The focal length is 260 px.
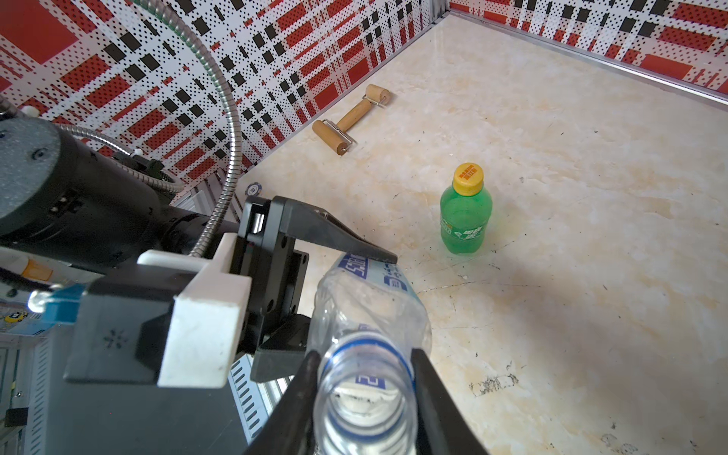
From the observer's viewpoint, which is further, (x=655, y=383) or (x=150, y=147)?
(x=150, y=147)

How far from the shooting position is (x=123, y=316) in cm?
7.9

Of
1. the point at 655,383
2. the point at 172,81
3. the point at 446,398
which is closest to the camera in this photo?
the point at 446,398

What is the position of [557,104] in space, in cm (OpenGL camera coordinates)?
(35.3, 20.6, -47.1)

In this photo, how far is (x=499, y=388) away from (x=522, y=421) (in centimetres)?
3.5

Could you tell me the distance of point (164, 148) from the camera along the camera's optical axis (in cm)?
55.3

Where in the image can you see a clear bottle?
(366,315)

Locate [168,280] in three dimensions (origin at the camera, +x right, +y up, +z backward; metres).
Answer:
(-0.072, -0.019, -0.092)

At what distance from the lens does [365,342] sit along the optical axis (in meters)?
0.082

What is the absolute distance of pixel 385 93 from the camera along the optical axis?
564mm

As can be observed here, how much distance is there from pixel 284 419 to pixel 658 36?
29.25 inches

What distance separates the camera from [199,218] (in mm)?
187

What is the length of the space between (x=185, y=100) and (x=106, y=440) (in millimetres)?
579

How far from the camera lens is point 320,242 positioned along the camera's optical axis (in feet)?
0.527

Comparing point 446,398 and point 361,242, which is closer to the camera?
point 446,398

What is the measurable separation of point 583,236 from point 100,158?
20.17 inches

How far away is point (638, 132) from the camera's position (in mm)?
408

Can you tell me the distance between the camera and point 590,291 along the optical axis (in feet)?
1.088
